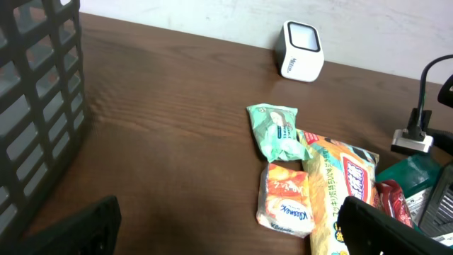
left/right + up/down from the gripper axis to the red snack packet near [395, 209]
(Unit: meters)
right 0.193 m, down 0.126 m

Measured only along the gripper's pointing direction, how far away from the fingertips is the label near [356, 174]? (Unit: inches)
about 6.2 in

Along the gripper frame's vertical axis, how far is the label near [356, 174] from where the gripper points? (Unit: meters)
down 0.102 m

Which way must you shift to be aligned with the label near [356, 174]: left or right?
right

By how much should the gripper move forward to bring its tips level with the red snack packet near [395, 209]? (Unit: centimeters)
about 12.3 cm

